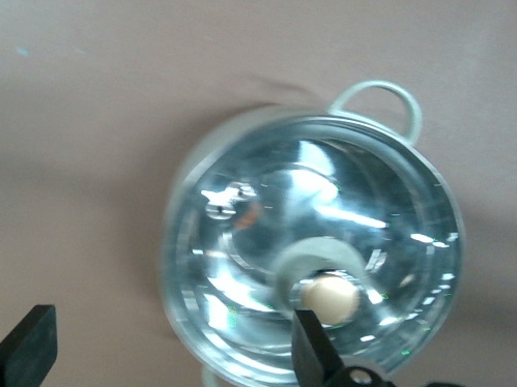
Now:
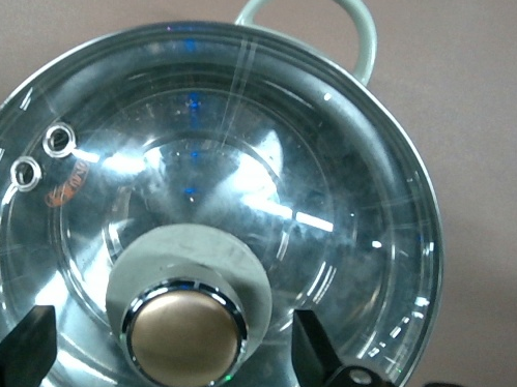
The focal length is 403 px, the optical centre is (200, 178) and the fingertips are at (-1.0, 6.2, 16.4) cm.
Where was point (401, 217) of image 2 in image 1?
[430, 216]
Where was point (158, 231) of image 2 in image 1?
[304, 241]
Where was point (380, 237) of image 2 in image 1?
[416, 230]
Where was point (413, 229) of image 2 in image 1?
[439, 223]
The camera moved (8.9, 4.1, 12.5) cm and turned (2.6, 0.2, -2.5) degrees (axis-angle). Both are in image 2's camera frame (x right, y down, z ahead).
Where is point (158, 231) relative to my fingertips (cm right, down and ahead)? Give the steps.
Same point in image 1: (304, 241)
Lens distortion: small
Without the rotation = (304, 241) rotated by (-2.6, -0.2, 2.5) degrees = (300, 264)
Shift in x = 300 - 158 = 142 px
Pixels from centre = 300 - 200 = 100 px
Depth = (focal length × move right - pixels from centre × move ahead) / shift = (403 × 8.9 - 100 × 12.5) / 142 = (3586.7 - 1250) / 142 = 2336.7 / 142 = 16.5 cm
Right of the camera = (x - centre x) × depth / focal length = (158 - 200) × 16.5 / 403 = -1.7 cm
Down from the camera = (y - centre y) × depth / focal length = (231 - 178) × 16.5 / 403 = 2.2 cm
From the fingertips = (right, down, depth) - fingertips = (-1.7, 2.2, 16.5) - (-1.0, 6.2, 16.4) = (-0.7, -4.0, 0.1) cm
Between the fingers? no
